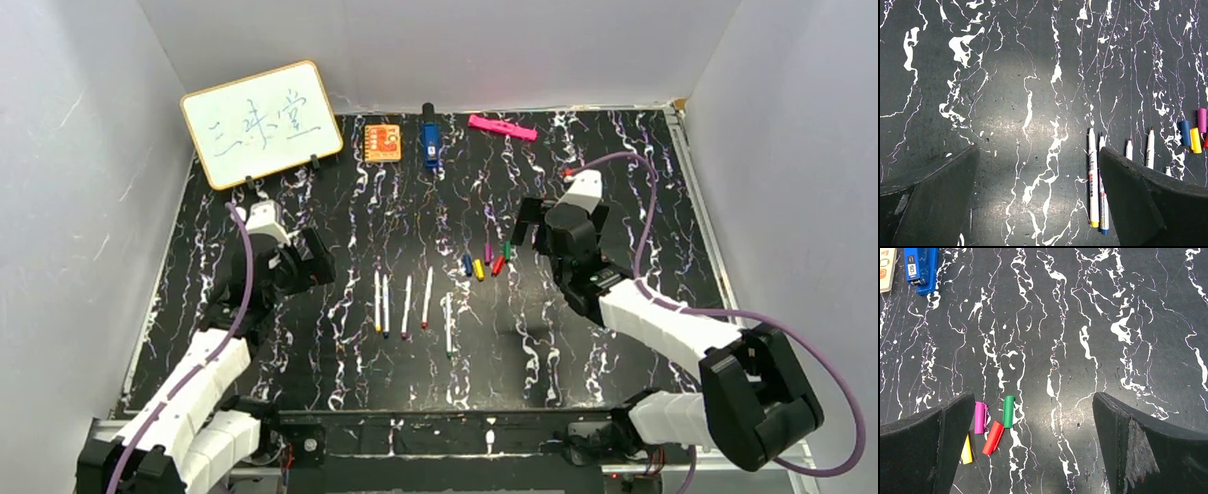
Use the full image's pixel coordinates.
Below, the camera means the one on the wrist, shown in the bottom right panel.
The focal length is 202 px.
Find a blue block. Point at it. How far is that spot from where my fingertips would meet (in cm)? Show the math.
Where the fingertips would meet: pixel (1033, 395), depth ≈ 14.9 cm
Blue block: pixel (921, 266), depth ≈ 33.2 cm
Ahead = object depth - fingertip depth = 33.2 - 14.9 = 18.3 cm
Right of the fingertips ≈ -19.7 cm
Down from the fingertips ≈ -19.4 cm
Straight-line distance = sqrt(ahead^2 + right^2 + down^2) = sqrt(18.3^2 + (-19.7)^2 + (-19.4)^2) = 33.2 cm
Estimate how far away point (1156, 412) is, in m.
0.247
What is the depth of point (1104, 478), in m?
0.234
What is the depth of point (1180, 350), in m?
0.266
